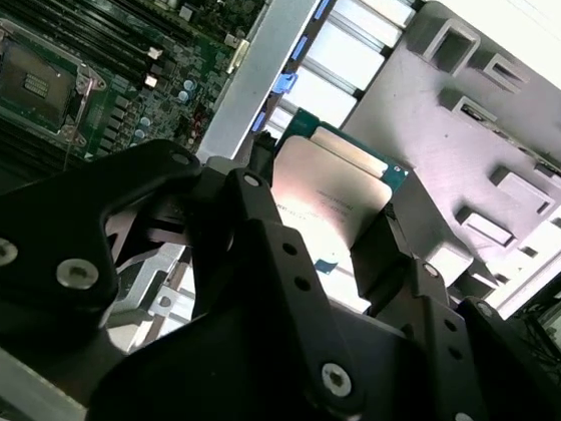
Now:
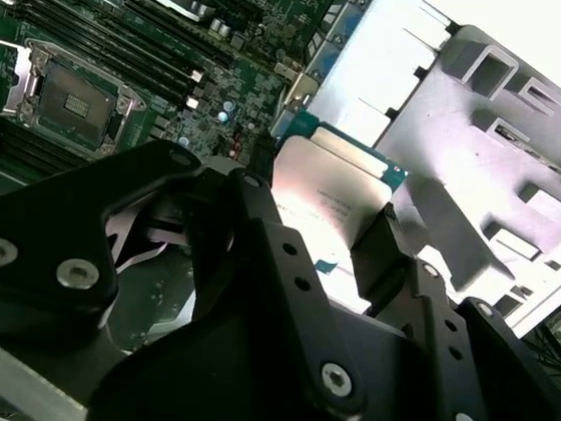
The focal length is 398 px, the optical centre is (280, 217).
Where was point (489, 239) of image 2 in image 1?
[460, 223]
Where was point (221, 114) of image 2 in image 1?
[182, 93]
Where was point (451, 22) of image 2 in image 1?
out of view
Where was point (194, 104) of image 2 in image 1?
[153, 82]
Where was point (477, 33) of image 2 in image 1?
[441, 9]
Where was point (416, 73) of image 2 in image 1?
[382, 52]
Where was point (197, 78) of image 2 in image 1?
[155, 55]
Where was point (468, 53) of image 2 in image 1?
[431, 29]
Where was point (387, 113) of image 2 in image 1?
[354, 94]
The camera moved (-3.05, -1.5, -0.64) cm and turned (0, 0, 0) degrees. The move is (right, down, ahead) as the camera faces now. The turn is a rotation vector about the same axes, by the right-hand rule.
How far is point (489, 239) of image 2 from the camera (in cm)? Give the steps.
Match in image 1: (460, 223)
Lens distortion: small
Corrected for the turn = (460, 223) rotated by (0, 0, 0) degrees = (460, 223)
Shift in x = 460 − 489 = -29 px
Pixels from centre = 460 − 280 = 180 px
Depth = (focal length × move right − pixels from centre × move ahead) / shift = (398 × (-3.05) − 180 × (-0.64)) / (-29) = (-1213.9 − (-115.2)) / (-29) = -1098.7 / (-29) = 37.9 cm
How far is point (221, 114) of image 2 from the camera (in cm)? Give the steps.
Match in image 1: (182, 93)
Lens distortion: small
Corrected for the turn = (182, 93) rotated by (0, 0, 0) degrees = (182, 93)
Shift in x = 182 − 221 = -39 px
Pixels from centre = 182 − 280 = -98 px
Depth = (focal length × move right − pixels from centre × move ahead) / shift = (398 × (-3.05) − (-98) × (-0.64)) / (-39) = (-1213.9 − 62.72) / (-39) = -1276.62 / (-39) = 32.7 cm
